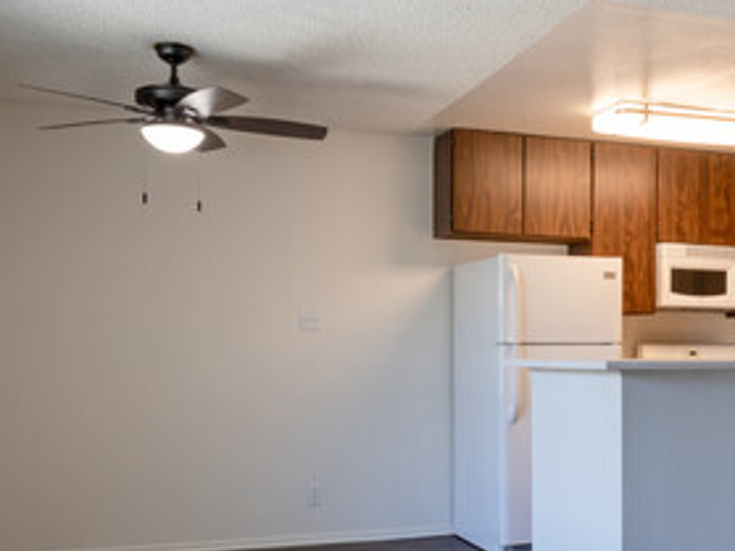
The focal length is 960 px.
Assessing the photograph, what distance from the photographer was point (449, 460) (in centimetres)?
593

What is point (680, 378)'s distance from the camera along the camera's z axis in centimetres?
350

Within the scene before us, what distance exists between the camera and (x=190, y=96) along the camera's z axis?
4039 millimetres

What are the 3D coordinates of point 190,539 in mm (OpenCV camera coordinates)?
(-989, 1505, 5538)

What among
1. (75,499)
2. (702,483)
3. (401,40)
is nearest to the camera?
(702,483)

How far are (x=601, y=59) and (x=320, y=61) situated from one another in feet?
4.20

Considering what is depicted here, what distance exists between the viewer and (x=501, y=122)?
5606 mm

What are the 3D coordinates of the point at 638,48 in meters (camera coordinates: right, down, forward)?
(1.19, -0.99, 4.18)

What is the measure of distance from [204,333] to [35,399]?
36.9 inches

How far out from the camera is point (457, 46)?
422cm

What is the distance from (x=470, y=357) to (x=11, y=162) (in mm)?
2695

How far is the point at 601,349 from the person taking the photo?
5.44 meters

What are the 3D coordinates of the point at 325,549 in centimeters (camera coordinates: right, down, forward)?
(-24, 158, 551)

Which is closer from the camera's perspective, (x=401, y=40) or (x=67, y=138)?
(x=401, y=40)

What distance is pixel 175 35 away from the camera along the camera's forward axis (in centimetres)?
428

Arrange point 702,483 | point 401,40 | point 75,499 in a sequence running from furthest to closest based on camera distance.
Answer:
point 75,499, point 401,40, point 702,483

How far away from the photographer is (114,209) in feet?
18.3

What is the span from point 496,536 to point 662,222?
2.29m

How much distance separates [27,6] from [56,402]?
2266 millimetres

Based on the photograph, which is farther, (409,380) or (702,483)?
(409,380)

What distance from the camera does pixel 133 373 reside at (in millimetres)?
5537

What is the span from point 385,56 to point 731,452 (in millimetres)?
2283

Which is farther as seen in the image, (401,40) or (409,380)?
(409,380)
